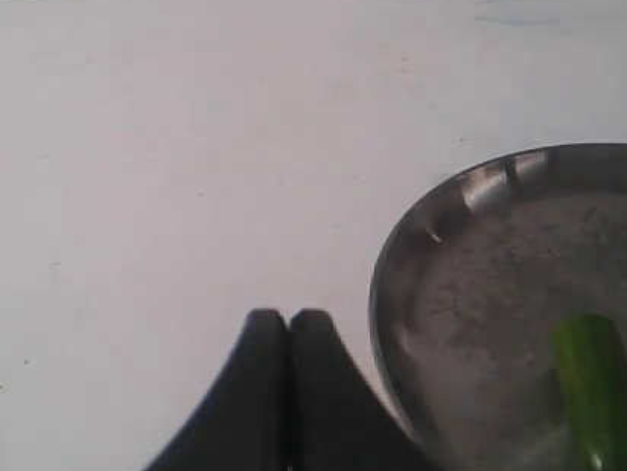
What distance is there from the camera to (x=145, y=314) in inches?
13.42

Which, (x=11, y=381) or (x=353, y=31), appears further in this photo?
(x=353, y=31)

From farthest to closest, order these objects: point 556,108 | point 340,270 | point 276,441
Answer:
1. point 556,108
2. point 340,270
3. point 276,441

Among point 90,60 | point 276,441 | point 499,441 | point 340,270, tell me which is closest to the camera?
point 276,441

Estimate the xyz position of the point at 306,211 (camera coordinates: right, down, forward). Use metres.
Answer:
(-0.004, -0.013, 0.392)

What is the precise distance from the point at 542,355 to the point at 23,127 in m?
0.34

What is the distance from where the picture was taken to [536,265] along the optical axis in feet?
1.18

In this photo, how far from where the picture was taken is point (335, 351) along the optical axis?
0.10m

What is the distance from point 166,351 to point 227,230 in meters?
0.08

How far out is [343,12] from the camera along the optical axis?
594 millimetres

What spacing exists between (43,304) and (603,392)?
240 millimetres

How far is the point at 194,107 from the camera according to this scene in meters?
0.48

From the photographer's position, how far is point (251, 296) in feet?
1.14

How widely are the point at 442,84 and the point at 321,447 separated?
0.43m

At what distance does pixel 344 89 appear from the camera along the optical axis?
492 mm

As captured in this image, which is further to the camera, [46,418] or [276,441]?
[46,418]

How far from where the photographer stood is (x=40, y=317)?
343 millimetres

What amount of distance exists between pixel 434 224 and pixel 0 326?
0.21m

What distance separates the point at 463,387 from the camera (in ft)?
1.02

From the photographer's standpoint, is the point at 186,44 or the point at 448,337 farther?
the point at 186,44

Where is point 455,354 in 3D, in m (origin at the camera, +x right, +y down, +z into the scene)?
(0.059, 0.049, 0.323)

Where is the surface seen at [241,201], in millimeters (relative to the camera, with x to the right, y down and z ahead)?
(-39, -18, 402)

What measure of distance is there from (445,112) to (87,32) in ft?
1.00
